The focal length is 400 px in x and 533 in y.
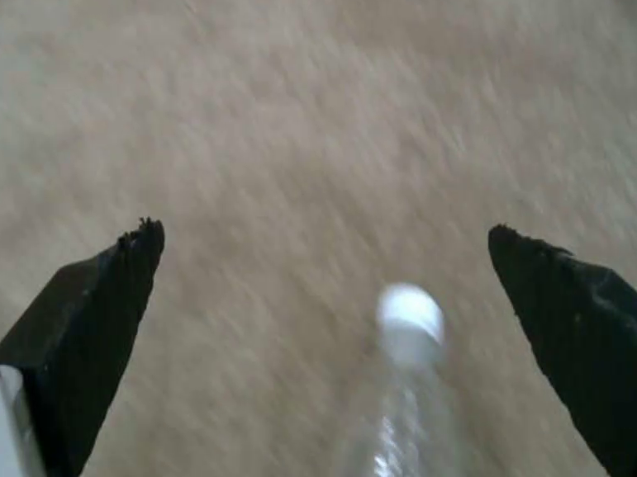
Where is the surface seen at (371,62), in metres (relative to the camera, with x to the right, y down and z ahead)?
(0.047, -0.118, 0.361)

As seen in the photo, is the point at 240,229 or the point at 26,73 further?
the point at 26,73

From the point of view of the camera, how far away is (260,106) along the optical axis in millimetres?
346

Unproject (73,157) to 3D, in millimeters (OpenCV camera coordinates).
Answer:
(-212, -53, 333)

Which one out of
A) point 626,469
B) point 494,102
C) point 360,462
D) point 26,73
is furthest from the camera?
point 26,73

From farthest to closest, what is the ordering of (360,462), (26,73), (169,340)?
(26,73)
(169,340)
(360,462)

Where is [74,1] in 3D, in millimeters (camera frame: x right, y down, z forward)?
(-281, -205, 441)

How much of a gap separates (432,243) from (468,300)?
0.121 feet

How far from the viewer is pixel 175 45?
1.286 ft

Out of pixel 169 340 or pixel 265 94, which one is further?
pixel 265 94

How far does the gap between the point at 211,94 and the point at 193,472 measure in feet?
0.790

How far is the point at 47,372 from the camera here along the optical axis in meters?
0.067

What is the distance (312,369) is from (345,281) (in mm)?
50

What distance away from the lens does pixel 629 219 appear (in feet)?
0.902

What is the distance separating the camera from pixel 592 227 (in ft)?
0.900

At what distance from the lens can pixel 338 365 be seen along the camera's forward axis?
0.243m

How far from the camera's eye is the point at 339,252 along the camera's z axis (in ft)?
0.908

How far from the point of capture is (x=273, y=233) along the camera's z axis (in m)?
0.287

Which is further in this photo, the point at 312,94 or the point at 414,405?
the point at 312,94

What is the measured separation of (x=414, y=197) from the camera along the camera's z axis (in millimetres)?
294

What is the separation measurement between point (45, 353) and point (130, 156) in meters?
0.292

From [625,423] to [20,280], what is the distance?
344mm

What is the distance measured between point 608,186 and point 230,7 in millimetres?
354
